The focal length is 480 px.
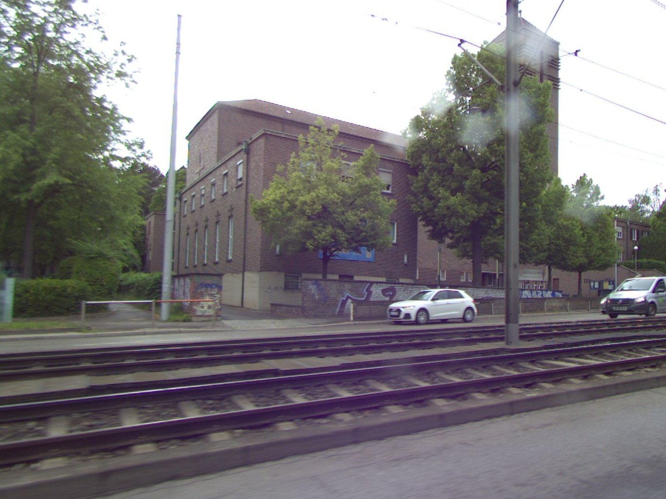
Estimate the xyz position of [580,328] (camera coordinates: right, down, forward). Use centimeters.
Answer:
(685, 208, 1279)

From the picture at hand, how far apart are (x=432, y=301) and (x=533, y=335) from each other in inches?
295

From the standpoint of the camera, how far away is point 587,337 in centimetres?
1100

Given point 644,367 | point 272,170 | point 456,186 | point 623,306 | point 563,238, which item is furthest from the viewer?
point 563,238

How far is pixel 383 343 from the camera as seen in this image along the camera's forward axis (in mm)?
9703

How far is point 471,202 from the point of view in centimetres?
2742

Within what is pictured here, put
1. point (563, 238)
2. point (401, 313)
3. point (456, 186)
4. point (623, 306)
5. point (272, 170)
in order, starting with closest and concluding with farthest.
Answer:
point (401, 313)
point (623, 306)
point (272, 170)
point (456, 186)
point (563, 238)

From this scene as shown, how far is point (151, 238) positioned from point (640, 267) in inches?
2283

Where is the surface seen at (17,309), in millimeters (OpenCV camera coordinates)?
(-11977, 2204, 18941)

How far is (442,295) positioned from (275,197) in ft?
29.7

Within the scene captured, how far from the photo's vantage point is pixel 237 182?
30.4 metres

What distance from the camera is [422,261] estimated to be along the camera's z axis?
57951 mm

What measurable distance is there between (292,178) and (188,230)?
21.0 meters

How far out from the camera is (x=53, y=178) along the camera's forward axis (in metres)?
21.7

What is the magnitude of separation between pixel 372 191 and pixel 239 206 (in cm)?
1082

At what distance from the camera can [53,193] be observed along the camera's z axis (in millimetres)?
21284

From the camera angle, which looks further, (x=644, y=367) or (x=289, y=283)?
(x=289, y=283)

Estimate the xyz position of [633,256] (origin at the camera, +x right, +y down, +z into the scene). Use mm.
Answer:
(39116, 815, 60357)

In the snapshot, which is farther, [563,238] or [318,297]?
[563,238]

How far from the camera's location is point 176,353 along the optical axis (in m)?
9.21

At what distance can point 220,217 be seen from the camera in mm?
33205

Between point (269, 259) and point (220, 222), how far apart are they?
7913mm

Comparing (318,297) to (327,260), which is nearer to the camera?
(318,297)
